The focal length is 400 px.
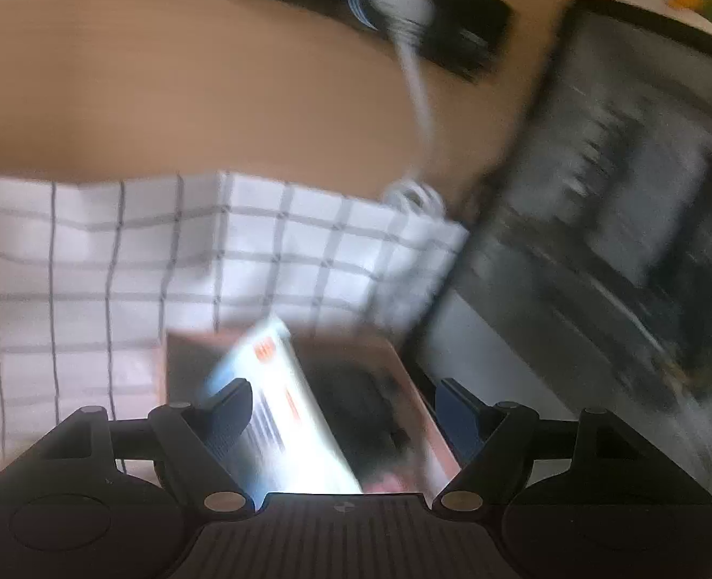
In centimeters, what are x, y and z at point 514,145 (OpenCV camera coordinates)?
(12.6, -11.3, 28.8)

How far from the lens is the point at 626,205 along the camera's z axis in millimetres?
225

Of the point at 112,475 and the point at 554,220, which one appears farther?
the point at 554,220

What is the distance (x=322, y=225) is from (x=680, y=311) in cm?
27.8

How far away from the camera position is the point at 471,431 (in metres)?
0.104

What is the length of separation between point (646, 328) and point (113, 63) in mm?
389

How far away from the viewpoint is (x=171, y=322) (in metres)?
0.297

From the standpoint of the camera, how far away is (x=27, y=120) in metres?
0.176

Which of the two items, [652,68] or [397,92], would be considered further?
[397,92]

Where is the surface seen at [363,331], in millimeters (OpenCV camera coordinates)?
(6, 35, 339)

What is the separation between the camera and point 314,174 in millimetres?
313

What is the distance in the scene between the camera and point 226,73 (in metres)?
0.238

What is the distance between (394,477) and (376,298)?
18.4 cm

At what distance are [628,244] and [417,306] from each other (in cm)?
20.8

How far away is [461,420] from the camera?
113 millimetres

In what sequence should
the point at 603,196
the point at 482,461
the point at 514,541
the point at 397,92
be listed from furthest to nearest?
the point at 397,92
the point at 603,196
the point at 482,461
the point at 514,541

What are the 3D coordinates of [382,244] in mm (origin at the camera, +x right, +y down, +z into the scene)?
(22, -39, 342)

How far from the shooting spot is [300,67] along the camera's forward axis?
0.857 feet

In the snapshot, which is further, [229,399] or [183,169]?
[183,169]

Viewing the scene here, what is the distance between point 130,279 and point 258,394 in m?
0.145

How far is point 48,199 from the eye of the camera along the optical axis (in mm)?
186

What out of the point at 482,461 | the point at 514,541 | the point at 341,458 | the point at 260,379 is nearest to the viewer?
the point at 514,541

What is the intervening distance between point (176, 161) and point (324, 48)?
0.446 ft
